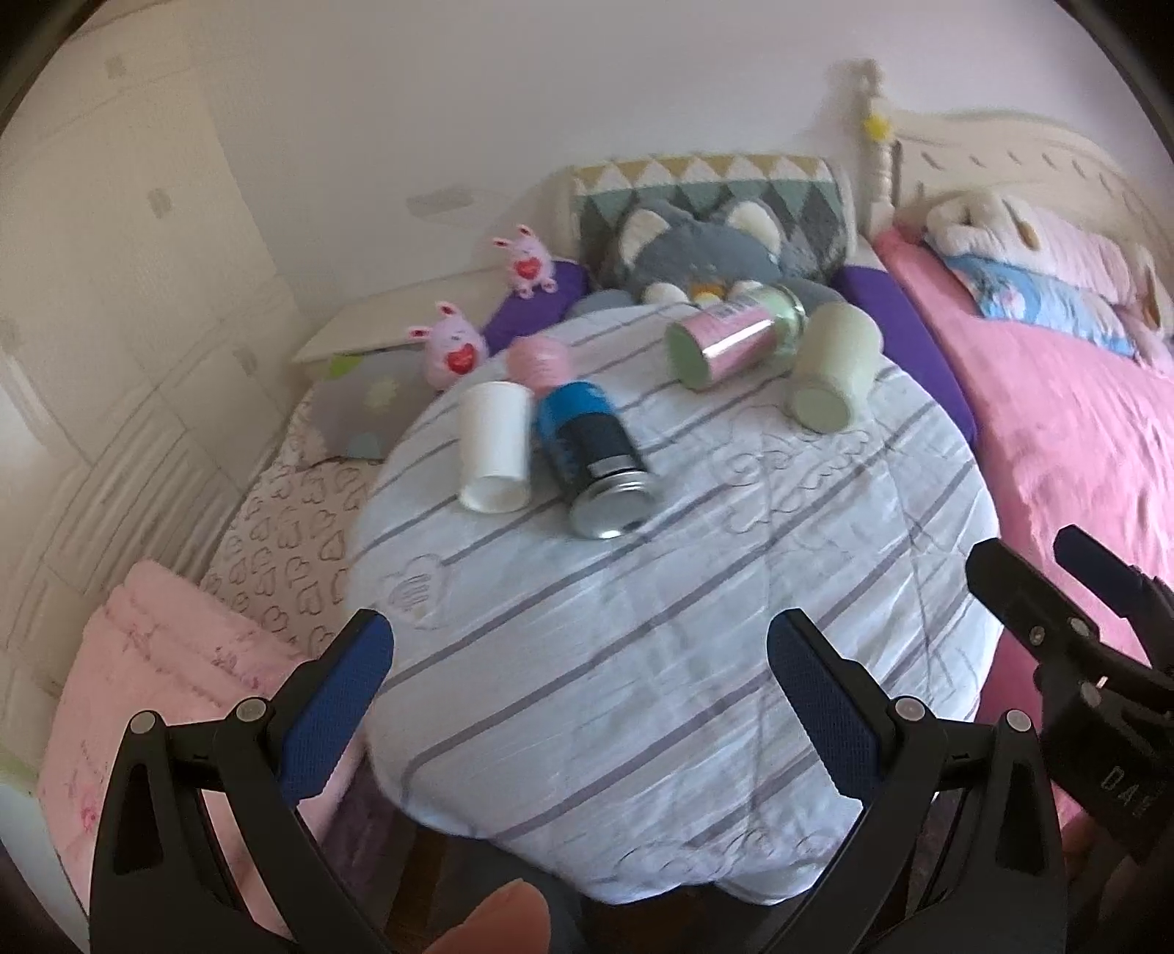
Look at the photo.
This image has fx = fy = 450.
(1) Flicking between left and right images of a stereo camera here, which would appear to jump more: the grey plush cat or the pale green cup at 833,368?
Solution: The pale green cup
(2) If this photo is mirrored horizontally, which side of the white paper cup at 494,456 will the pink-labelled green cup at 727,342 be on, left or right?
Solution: Left
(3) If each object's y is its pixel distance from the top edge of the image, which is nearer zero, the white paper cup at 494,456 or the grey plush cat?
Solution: The grey plush cat
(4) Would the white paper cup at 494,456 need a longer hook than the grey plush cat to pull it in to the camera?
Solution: No
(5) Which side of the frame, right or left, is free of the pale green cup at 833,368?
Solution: Left
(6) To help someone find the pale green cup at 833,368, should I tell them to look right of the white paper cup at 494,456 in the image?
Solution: Yes
